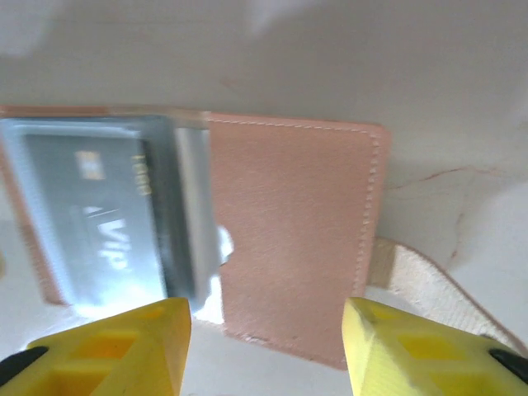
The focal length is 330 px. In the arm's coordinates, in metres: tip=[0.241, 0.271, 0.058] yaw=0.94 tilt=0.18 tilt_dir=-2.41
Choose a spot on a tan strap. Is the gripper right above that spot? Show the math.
Tan strap: pixel (402, 271)
Going straight down, the gripper lands at: (282, 247)
Offset right in the image ~ 0.048 m
Offset up in the image ~ -0.012 m
Image right, in the arm's axes = (cos(yaw), sin(yaw)) = (cos(0.94), sin(0.94)) = (0.590, 0.808)
Image up, in the arm's axes = (-sin(yaw), cos(yaw)) = (-0.808, 0.590)
Move = offset right * image right + offset up * image up = 0.048 * (0.590, 0.808) + (-0.012) * (-0.808, 0.590) = (0.038, 0.032) m
Target = tip + move = (0.241, 0.271) + (0.038, 0.032) = (0.279, 0.303) m
Distance to move = sqrt(0.038**2 + 0.032**2) = 0.050 m
Lined up (within 0.02 m)? 0.050 >= 0.02, so no
